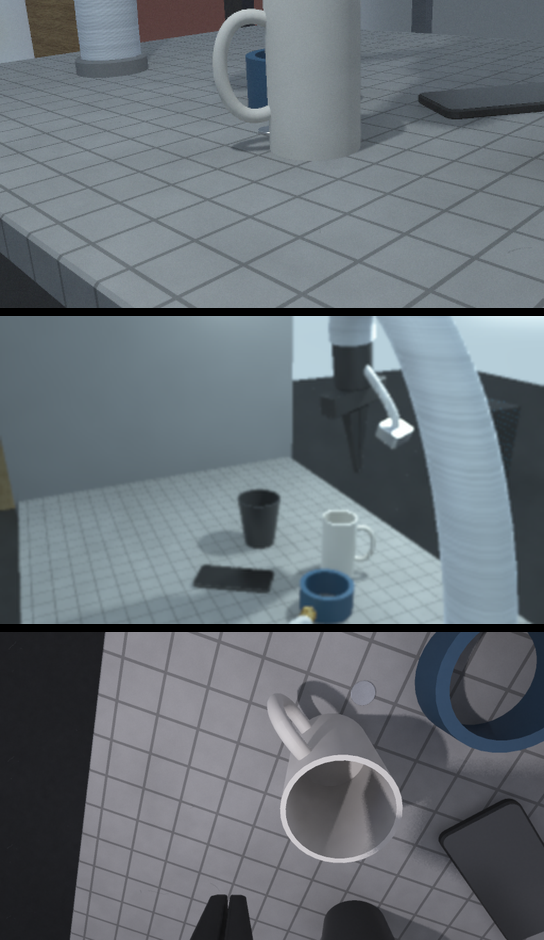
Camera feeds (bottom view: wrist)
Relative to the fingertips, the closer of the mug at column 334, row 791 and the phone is the mug.
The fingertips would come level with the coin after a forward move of 0.18 m.
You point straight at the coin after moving 0.09 m right and 0.04 m up.
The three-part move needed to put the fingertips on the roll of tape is 0.17 m right, 0.02 m up and 0.15 m forward.
